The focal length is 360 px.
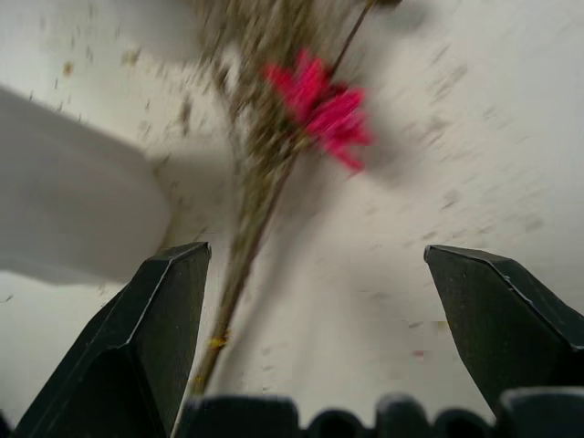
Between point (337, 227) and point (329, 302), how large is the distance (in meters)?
0.037

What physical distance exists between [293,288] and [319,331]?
0.078 ft

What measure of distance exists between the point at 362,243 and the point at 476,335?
97 millimetres

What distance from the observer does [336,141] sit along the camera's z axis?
152 mm

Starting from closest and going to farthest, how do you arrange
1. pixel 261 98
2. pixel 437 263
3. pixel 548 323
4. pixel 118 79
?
pixel 548 323
pixel 437 263
pixel 261 98
pixel 118 79

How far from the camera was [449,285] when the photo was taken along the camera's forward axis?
9.2 centimetres

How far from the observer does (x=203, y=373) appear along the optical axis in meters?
0.173

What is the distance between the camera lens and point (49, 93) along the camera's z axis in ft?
0.752

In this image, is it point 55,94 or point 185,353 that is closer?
point 185,353

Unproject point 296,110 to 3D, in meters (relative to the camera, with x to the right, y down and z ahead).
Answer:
(0.004, -0.045, 0.149)

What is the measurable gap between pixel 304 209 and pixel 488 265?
0.112m

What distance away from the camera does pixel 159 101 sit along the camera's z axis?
21.5cm

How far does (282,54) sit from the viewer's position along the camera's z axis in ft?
0.482

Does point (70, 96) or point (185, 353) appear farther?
point (70, 96)

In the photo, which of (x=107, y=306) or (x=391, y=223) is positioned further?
(x=391, y=223)

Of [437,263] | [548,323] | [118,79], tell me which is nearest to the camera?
[548,323]

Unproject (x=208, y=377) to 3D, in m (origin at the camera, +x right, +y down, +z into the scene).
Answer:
(-0.038, 0.077, 0.173)

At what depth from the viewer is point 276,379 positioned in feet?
0.559

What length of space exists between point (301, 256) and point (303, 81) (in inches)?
3.20

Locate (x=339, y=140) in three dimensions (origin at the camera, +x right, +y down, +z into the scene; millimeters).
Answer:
(22, -33, 152)

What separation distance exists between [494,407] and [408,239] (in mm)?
105

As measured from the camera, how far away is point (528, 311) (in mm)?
65

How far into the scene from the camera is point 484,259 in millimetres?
78
